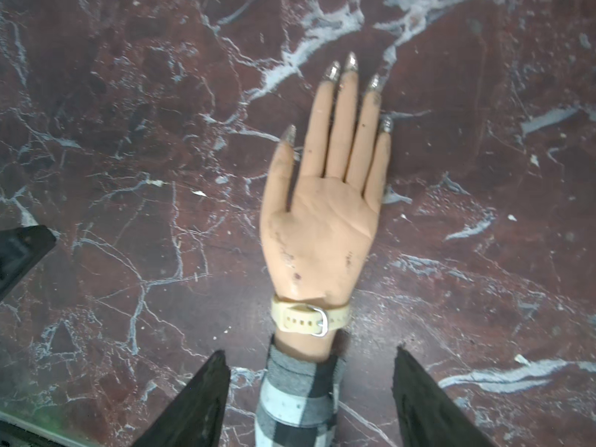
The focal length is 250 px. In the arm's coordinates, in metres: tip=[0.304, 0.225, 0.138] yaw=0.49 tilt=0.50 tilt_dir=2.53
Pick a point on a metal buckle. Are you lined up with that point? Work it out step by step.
Metal buckle: at (323, 325)
Going straight down, the gripper lands at: (339, 293)
Gap right in the image ≈ -0.009 m
Gap up in the image ≈ -0.018 m
Image right, in the arm's axes = (cos(yaw), sin(yaw)) = (cos(0.49), sin(0.49)) = (0.882, 0.471)
Image up, in the arm's axes = (-sin(yaw), cos(yaw)) = (-0.471, 0.882)
Move = gap right × image right + gap up × image up = -0.009 × (0.882, 0.471) + (-0.018) × (-0.471, 0.882) = (0.001, -0.020) m
Goal = tip + move = (0.304, 0.225) + (0.001, -0.020) = (0.305, 0.205) m
Length of the move = √(0.001² + (-0.020)²) = 0.02002 m
Lined up (within 0.02 m)? 0.02002 ≥ 0.02, so no
